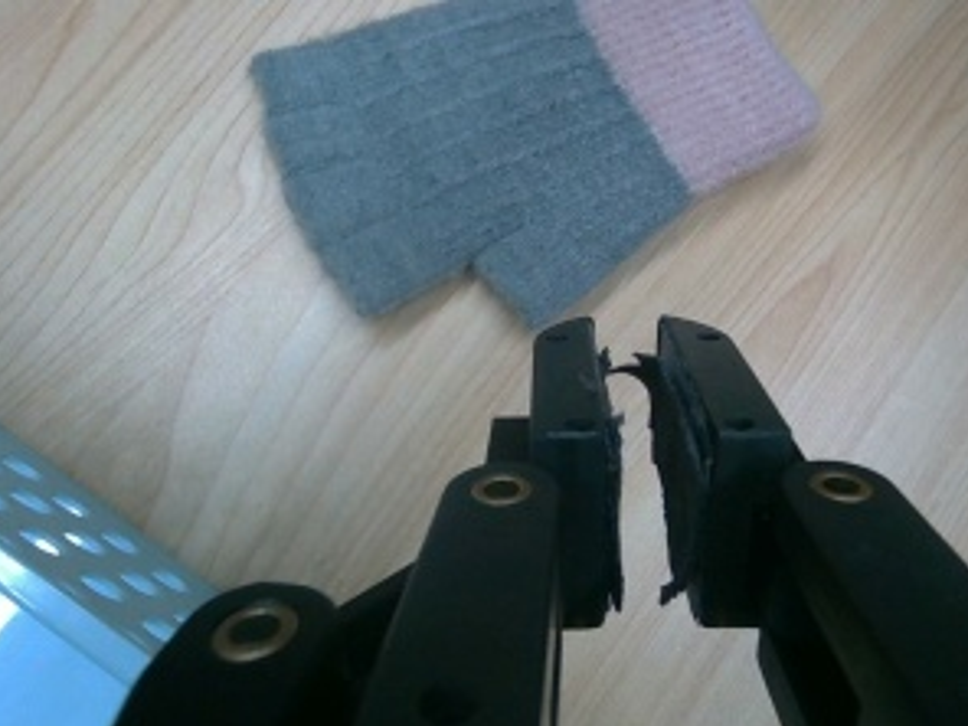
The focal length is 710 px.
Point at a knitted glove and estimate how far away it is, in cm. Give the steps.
Pixel: (498, 132)
Opposite edges: (298, 218), (795, 77)
Apparent size = sqrt((795 - 298)^2 + (218 - 77)^2) = 517 px
Actual size ≈ 16.4 cm
Distance = focal length * actual size / apparent size = 710 * 16.4 / 517 = 22.5 cm
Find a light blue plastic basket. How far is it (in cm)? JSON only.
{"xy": [40, 600], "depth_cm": 11.2}
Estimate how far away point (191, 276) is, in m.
0.205
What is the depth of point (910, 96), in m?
0.243
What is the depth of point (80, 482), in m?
0.190
